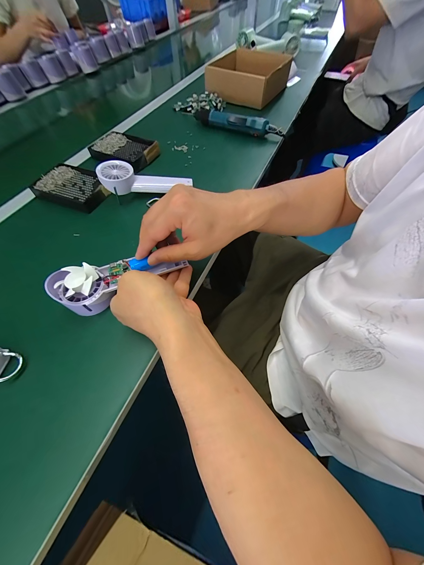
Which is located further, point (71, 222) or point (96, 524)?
point (71, 222)

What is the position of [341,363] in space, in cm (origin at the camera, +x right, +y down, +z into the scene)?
(14.6, 9.2, 23.4)

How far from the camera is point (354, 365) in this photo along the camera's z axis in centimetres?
21.9

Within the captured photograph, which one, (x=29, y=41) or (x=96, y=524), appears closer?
(x=96, y=524)

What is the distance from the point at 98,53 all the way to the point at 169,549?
1.48 metres

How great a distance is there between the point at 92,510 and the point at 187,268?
0.34m

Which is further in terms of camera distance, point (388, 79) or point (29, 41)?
point (29, 41)

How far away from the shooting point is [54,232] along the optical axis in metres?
0.36

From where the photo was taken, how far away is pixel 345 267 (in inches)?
12.66

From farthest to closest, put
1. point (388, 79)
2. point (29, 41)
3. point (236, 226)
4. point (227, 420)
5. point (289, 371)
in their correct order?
point (29, 41)
point (388, 79)
point (289, 371)
point (236, 226)
point (227, 420)

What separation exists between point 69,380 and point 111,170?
0.35m

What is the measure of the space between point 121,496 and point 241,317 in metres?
0.32

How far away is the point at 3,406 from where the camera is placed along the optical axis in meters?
0.23

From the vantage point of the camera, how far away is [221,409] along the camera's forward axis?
16.1cm

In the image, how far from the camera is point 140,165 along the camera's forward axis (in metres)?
0.46

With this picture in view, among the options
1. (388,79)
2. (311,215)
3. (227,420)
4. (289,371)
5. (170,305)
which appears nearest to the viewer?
(227,420)

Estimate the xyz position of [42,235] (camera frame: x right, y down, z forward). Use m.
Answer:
(-0.294, -0.081, 0.359)

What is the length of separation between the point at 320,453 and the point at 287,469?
11.54 inches

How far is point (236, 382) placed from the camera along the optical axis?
0.18 meters

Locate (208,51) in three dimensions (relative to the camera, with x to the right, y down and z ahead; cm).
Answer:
(-3.0, -198.7, 178.5)

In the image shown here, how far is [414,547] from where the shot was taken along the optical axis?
335 mm

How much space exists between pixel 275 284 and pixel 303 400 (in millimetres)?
222

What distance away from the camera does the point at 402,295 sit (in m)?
0.21
